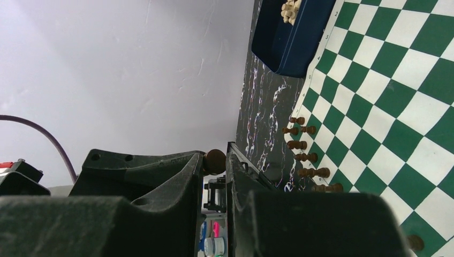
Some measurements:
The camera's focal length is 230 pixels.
* **side shift to align with the blue tray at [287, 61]:** Right: 12.4 centimetres
* **side shift to align with the board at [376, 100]:** Right: 20.5 centimetres
* **the board distance along gripper axis:** 14.0 centimetres
* **forward distance from fingertips along the approach axis to the blue tray:** 29.3 centimetres
